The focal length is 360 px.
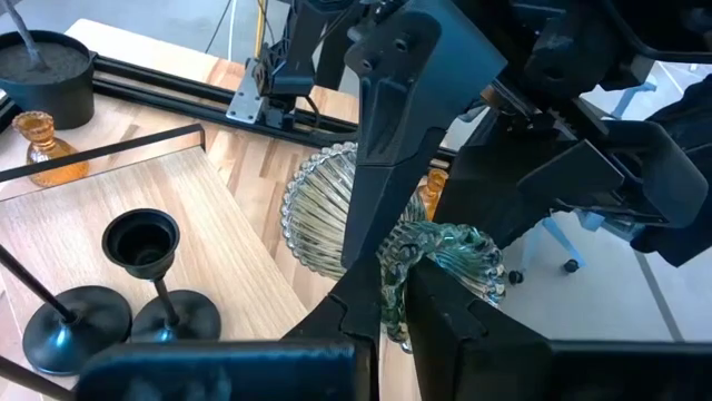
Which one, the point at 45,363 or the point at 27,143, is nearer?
the point at 45,363

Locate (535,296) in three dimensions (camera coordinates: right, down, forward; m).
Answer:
(0.790, 0.416, 1.603)

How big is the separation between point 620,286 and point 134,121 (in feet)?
7.015

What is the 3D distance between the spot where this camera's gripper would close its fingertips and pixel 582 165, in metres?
0.072

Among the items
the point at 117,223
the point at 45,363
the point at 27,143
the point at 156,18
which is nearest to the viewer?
the point at 117,223

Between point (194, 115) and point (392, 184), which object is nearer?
point (392, 184)

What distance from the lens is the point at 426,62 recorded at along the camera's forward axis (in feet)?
0.340

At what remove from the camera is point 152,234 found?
7.27 inches

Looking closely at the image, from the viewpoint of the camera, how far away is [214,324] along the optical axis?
0.310 metres

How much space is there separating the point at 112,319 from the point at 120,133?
0.390 m

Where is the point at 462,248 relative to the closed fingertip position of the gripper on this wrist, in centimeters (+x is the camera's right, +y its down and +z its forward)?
(2.1, -0.5, 0.0)

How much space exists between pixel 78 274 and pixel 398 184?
1.050ft

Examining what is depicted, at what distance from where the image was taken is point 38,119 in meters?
0.445

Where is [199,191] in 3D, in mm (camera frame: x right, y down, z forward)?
(-170, -14, 383)

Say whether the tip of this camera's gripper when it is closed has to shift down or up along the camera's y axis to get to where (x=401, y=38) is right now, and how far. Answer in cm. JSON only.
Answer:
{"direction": "up", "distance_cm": 7.0}

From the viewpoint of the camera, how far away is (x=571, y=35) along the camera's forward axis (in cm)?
10.8

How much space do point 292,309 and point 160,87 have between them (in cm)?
53.2

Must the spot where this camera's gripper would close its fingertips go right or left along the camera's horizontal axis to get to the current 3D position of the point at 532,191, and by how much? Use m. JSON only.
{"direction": "right", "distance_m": 0.049}

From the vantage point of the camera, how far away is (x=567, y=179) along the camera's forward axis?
0.120m

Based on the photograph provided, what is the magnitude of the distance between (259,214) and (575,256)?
5.695ft

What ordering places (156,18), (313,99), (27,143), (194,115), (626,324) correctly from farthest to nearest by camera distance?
(156,18) > (626,324) > (313,99) > (194,115) > (27,143)

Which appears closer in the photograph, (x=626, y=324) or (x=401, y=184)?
(x=401, y=184)

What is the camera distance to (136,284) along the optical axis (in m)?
0.317

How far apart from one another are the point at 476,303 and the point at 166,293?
0.225 metres

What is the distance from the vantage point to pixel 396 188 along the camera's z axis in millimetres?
114

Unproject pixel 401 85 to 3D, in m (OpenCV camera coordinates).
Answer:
(0.013, -0.038, 0.115)

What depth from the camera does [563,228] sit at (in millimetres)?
1919
